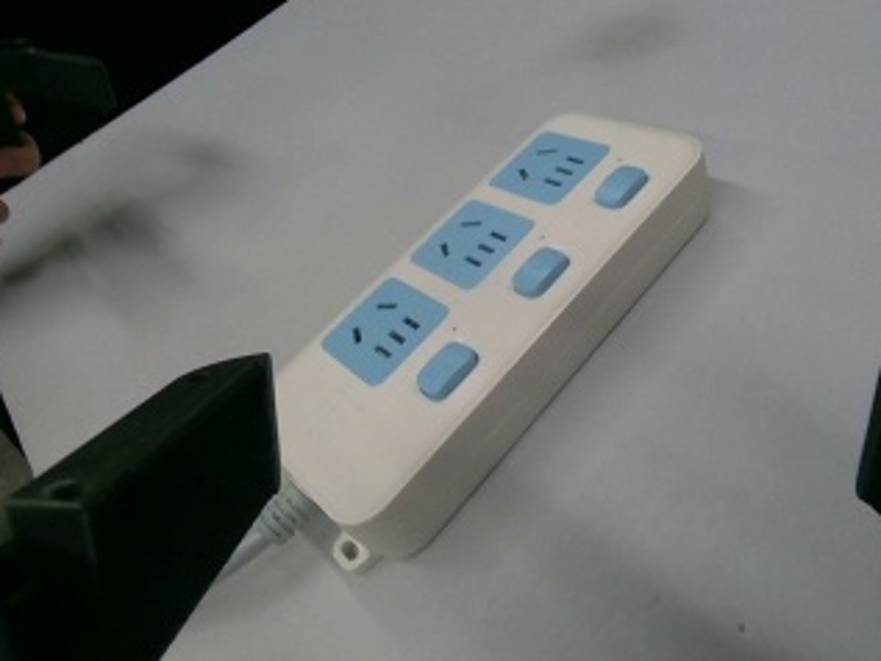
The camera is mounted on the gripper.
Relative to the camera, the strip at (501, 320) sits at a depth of 18.1 centimetres.
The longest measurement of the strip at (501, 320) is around 18.1 centimetres.
